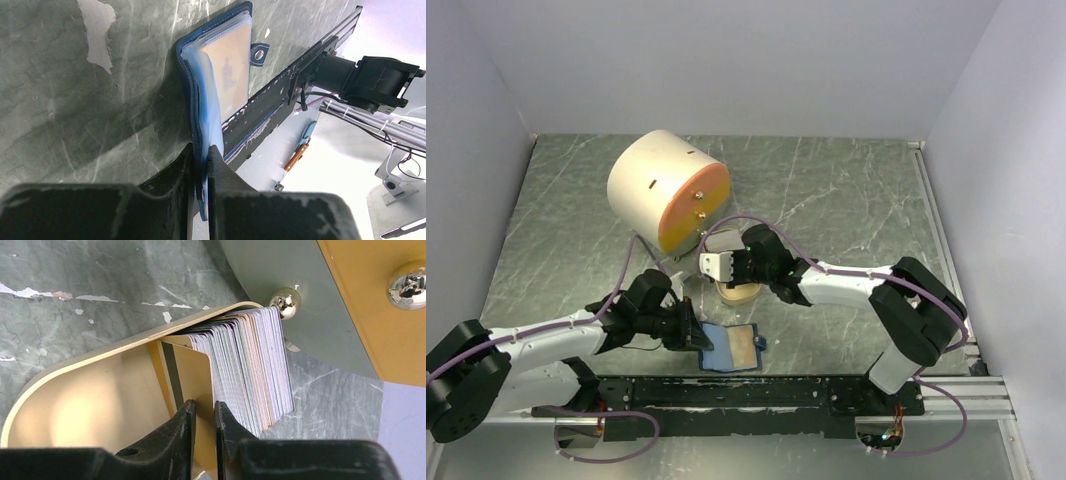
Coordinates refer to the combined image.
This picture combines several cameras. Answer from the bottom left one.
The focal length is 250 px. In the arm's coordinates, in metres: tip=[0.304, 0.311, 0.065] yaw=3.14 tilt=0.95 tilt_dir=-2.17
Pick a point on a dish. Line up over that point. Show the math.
Dish: at (84, 410)
Spot straight below the gripper: (170, 393)
Offset right in the image ≈ -0.058 m
Offset up in the image ≈ -0.004 m
Image right, in the arm's axes = (cos(yaw), sin(yaw)) = (cos(3.14), sin(3.14)) = (-1.000, 0.002)
Image up, in the arm's axes = (-sin(yaw), cos(yaw)) = (-0.002, -1.000)
Move = offset right * image right + offset up * image up = -0.058 * (-1.000, 0.002) + (-0.004) * (-0.002, -1.000) = (0.058, 0.004) m
New position = tip + move = (0.304, 0.311) + (0.058, 0.004) = (0.362, 0.315) m
Length of the move = sqrt(0.058^2 + 0.004^2) = 0.058 m
Lined up to begin with (within 0.02 m)? 0.058 >= 0.02, so no
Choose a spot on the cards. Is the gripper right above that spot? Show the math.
Cards: at (254, 371)
Spot straight below the gripper: (170, 393)
Offset right in the image ≈ 0.037 m
Offset up in the image ≈ 0.019 m
Image right, in the arm's axes = (cos(yaw), sin(yaw)) = (cos(3.14), sin(3.14)) = (-1.000, 0.002)
Image up, in the arm's axes = (-sin(yaw), cos(yaw)) = (-0.002, -1.000)
Move = offset right * image right + offset up * image up = 0.037 * (-1.000, 0.002) + 0.019 * (-0.002, -1.000) = (-0.037, -0.019) m
New position = tip + move = (0.304, 0.311) + (-0.037, -0.019) = (0.267, 0.292) m
Length of the move = sqrt((-0.037)^2 + (-0.019)^2) = 0.042 m
Lined up (within 0.02 m)? 0.042 >= 0.02, so no
